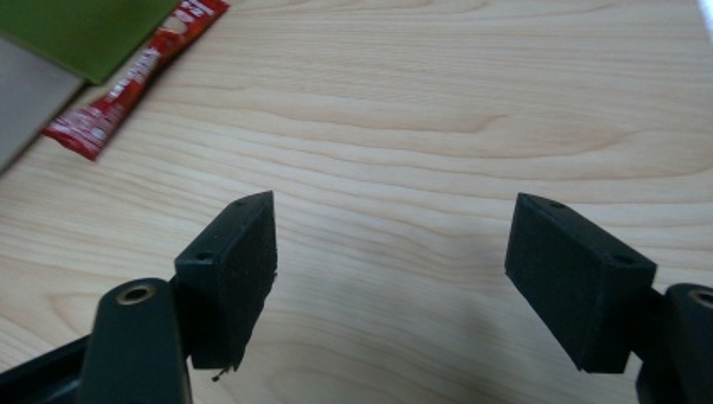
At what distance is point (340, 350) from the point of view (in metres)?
0.117

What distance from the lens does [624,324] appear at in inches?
2.62

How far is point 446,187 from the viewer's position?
5.78 inches

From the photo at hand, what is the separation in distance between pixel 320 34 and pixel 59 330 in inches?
7.68

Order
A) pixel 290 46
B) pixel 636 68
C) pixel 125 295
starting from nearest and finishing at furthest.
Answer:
pixel 125 295
pixel 636 68
pixel 290 46

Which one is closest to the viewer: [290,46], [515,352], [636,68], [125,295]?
[125,295]

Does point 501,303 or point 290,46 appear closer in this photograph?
point 501,303

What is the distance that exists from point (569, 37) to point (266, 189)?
0.173 meters

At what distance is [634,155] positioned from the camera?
5.65 inches

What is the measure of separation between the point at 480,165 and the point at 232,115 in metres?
0.126

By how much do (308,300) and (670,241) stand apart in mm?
125

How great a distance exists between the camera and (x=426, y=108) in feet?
0.571

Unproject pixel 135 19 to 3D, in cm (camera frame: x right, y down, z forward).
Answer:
(-14.3, -11.8, 23.6)

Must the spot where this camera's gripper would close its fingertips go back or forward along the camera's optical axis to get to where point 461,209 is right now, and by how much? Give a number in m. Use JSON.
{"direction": "forward", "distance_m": 0.028}

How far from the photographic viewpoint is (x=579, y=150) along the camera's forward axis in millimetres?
149

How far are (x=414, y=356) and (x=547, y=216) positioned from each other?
2.37 inches

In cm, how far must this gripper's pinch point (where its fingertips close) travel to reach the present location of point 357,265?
2.8

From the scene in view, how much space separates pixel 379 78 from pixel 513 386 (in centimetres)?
15.0

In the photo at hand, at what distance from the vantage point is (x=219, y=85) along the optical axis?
0.208 metres

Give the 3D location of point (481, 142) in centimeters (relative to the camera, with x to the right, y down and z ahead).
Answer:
(5.4, -2.6, 15.8)

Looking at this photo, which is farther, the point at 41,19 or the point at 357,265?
the point at 41,19

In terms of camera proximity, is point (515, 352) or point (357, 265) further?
point (357, 265)

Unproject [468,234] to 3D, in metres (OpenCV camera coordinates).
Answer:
(0.041, 0.012, 0.134)

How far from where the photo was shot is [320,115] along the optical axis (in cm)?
18.2

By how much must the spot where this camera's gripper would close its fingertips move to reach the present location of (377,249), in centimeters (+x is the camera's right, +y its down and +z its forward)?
(-0.1, 1.1, 2.3)

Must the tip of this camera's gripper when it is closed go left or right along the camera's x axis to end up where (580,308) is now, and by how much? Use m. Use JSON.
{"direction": "right", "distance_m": 0.035}

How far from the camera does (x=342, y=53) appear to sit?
0.686ft
